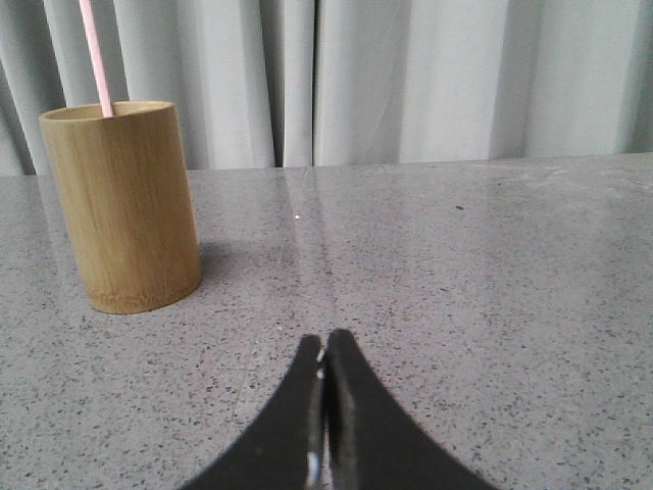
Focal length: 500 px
Question: Depth of point [645, 378] from the viewer?
A: 10.0 inches
B: 6.4 inches
Answer: A

Question: distance from point [114, 384] to the pale pink chopstick at [95, 56]?
A: 2.2 inches
B: 4.4 inches
C: 17.6 inches
D: 8.8 inches
Answer: D

Question: Is the pale pink chopstick at [95, 56] less than 30 inches out from the lens?
A: Yes
B: No
Answer: A

Question: Are the camera and the bamboo cup at [122, 204] separated by more than 6.3 inches?
A: No
B: Yes
Answer: B

Question: Camera distance of point [141, 154]?
A: 19.7 inches
B: 12.0 inches
Answer: B

Question: From where this photo was taken, how far away is point [20, 224]?
A: 30.6 inches
B: 20.2 inches
Answer: B

Question: Does the camera see point [646, 248] at a greater distance than point [255, 348]?
A: No
B: Yes
Answer: B

Question: Depth of point [96, 138] from the viewer?
A: 11.4 inches
B: 18.5 inches
C: 7.1 inches
D: 4.4 inches
Answer: A

